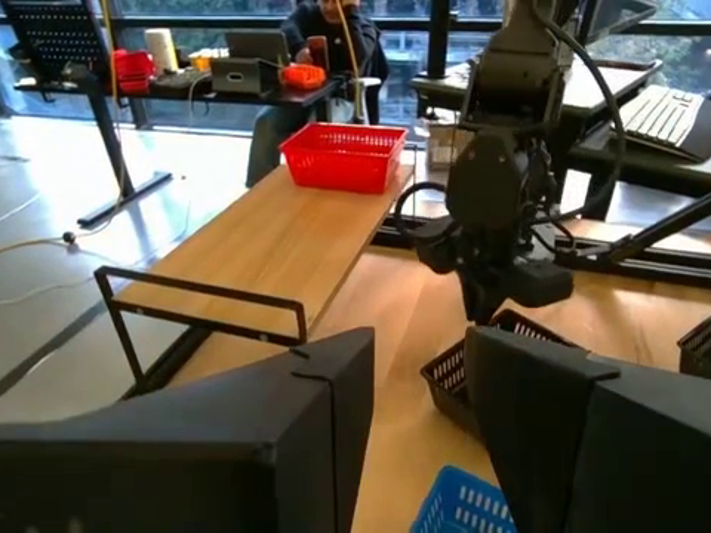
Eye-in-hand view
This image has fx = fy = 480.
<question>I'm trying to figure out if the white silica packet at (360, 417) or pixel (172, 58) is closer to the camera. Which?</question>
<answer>No white silica packet in view.</answer>
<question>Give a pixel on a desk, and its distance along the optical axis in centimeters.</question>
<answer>(286, 96), 239cm</answer>
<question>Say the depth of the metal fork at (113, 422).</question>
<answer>Metal fork not visible.</answer>
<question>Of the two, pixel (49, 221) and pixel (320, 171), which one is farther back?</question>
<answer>Pixel (49, 221).</answer>
